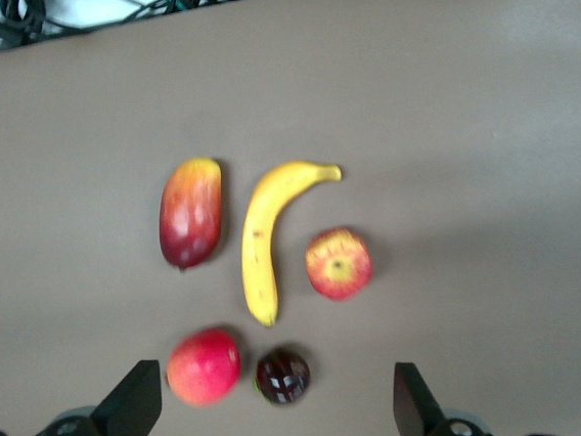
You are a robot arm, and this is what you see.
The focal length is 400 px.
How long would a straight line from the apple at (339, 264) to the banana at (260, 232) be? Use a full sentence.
The distance separating the apple at (339, 264) and the banana at (260, 232) is roughly 9.0 centimeters.

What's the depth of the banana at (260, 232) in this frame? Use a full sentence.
The z-distance from the camera to the banana at (260, 232) is 41.6 centimeters.

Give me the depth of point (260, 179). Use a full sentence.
The depth of point (260, 179) is 44.9 centimeters.

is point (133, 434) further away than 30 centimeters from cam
No

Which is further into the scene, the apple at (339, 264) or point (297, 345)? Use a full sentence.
Comparing how far the apple at (339, 264) and point (297, 345) are from the camera, the farther is point (297, 345).

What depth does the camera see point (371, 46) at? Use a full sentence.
The camera sees point (371, 46) at a depth of 43.0 centimeters.

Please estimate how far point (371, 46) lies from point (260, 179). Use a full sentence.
The direct distance between point (371, 46) and point (260, 179) works out to 18.8 centimeters.

